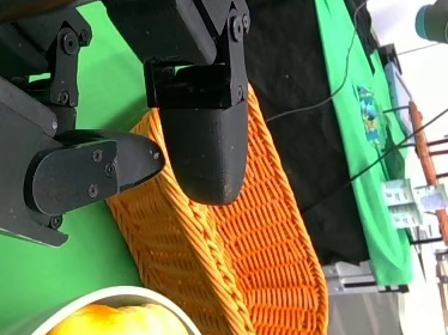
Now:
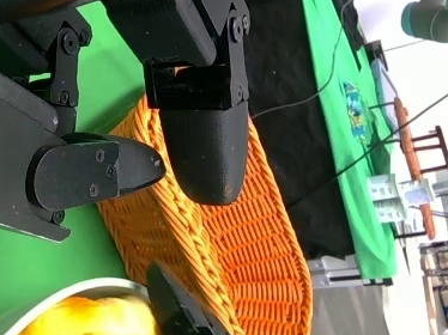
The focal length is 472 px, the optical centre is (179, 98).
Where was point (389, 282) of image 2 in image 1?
[405, 289]
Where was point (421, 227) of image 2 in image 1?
[436, 233]
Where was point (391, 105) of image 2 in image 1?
[405, 109]
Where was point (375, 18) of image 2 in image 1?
[389, 21]
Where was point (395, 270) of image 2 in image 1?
[411, 277]
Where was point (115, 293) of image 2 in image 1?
[134, 302]
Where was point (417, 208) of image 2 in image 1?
[433, 214]
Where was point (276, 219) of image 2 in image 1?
[290, 224]
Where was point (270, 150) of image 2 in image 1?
[283, 154]
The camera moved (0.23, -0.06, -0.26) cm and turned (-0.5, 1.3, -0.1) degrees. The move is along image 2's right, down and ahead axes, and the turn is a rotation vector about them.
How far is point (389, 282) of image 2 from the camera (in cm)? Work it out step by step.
Same point in image 1: (405, 289)
Lens distortion: small
Corrected for the turn = (405, 289) rotated by (0.5, -1.3, 0.1) degrees = (391, 283)
Parallax in x = 391 − 389 = 2 px, too small to triangulate
Depth by eye ≈ 105.7 cm
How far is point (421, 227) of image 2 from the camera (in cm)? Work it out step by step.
Same point in image 1: (436, 233)
Lens distortion: small
Corrected for the turn = (436, 233) rotated by (0.5, -1.3, 0.1) degrees = (421, 227)
Parallax in x = 421 − 421 = 0 px, too small to triangulate
Depth by eye ≈ 113.7 cm
